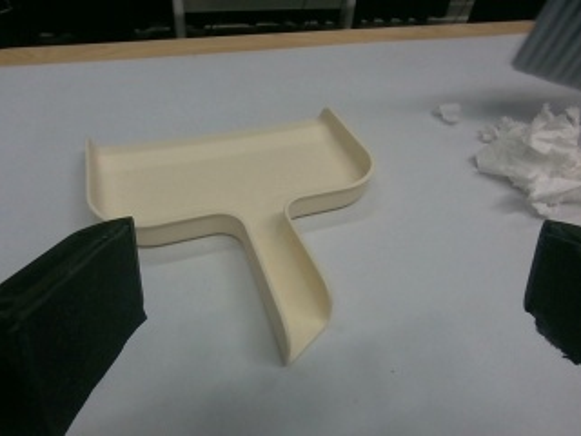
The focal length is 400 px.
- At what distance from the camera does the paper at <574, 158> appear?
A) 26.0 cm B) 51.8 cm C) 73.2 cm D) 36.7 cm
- A
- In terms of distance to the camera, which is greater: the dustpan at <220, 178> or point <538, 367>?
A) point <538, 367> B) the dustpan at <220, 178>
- B
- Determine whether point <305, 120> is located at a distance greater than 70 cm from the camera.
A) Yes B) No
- B
